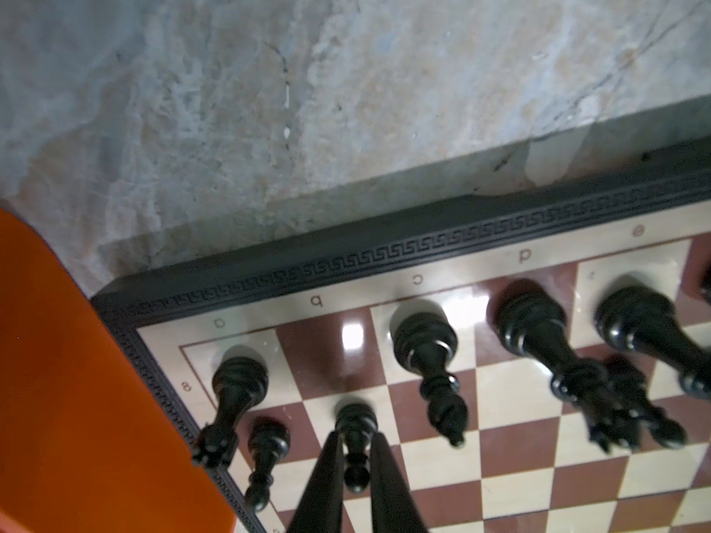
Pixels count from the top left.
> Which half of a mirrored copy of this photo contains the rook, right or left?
right
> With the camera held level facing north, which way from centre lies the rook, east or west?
west
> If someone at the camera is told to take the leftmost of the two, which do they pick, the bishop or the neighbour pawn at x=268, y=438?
the neighbour pawn
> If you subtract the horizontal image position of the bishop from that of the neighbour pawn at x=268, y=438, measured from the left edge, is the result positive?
no
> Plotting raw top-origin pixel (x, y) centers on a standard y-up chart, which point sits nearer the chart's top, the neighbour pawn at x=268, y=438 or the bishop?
the neighbour pawn
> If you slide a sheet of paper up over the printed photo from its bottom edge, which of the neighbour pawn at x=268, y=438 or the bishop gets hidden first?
the neighbour pawn
